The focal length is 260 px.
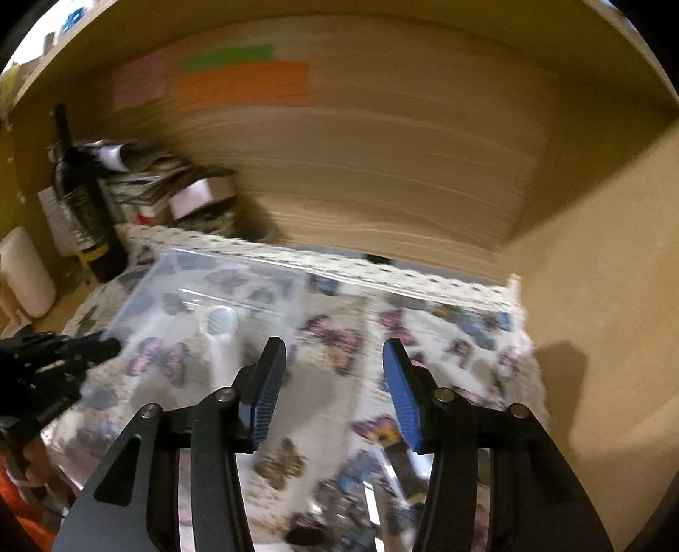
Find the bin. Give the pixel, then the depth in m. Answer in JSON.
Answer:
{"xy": [238, 271], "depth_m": 0.323}

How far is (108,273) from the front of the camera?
0.969 feet

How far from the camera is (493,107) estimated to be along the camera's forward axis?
0.218 m

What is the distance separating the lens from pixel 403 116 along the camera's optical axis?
0.855ft

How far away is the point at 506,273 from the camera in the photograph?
31.7cm

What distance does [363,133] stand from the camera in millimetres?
287

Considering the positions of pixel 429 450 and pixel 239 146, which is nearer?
pixel 429 450

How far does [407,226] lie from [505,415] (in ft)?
1.077

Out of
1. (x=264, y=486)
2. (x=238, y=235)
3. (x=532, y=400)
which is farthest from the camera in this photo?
(x=238, y=235)

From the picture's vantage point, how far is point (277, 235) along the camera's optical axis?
0.412 m

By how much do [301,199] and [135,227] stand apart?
26.1 centimetres

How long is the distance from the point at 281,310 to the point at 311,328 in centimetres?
4.1

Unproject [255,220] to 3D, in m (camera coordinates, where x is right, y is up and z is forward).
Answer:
(-0.124, 0.099, 0.401)

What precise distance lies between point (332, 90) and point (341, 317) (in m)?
0.273

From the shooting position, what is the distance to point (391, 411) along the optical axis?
218mm

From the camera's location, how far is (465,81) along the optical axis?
0.683ft

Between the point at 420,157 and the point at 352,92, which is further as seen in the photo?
the point at 420,157

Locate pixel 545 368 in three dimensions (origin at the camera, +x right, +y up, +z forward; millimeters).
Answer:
(220, -89, 193)
